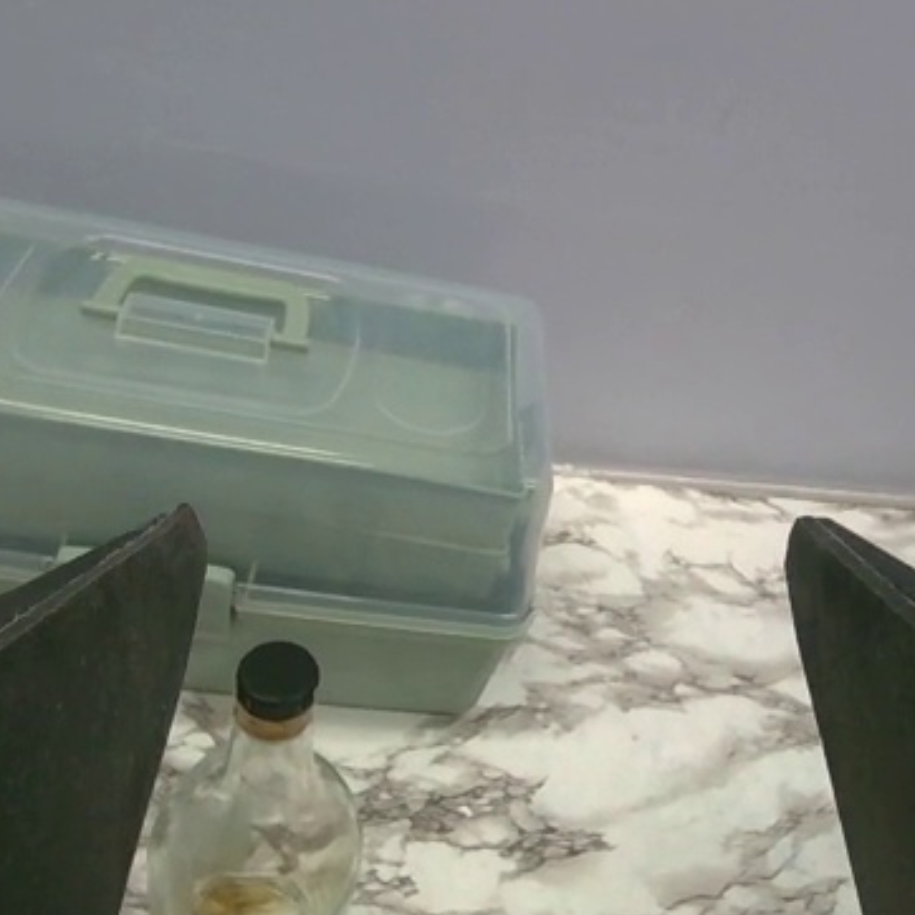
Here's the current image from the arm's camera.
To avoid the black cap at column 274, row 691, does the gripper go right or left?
right
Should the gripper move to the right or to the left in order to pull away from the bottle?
right
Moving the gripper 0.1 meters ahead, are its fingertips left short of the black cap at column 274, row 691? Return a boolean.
false
